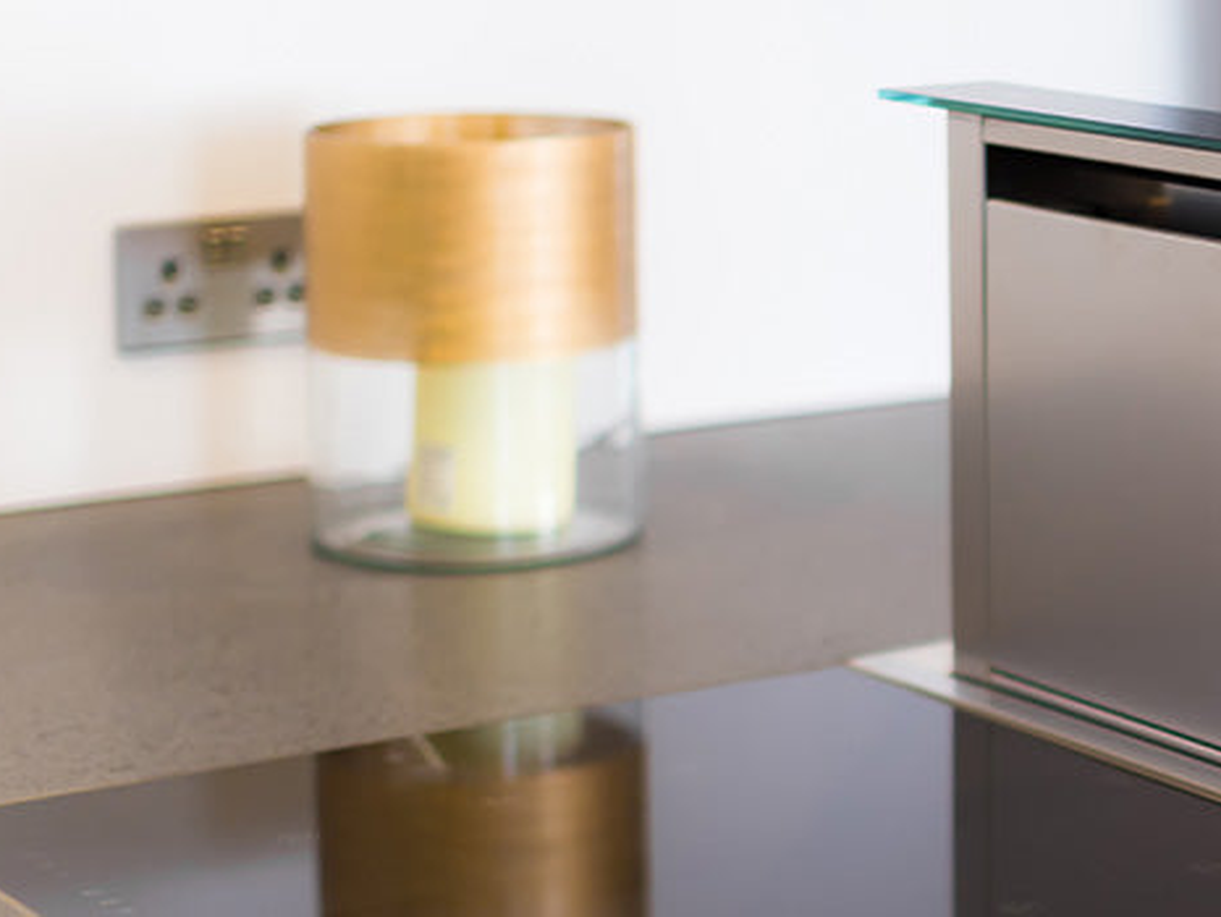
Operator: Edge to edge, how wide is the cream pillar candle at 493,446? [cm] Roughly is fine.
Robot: 11 centimetres
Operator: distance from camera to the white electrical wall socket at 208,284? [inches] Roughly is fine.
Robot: Looks like 110 inches.
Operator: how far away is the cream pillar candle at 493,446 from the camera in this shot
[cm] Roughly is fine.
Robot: Roughly 256 centimetres from the viewpoint.
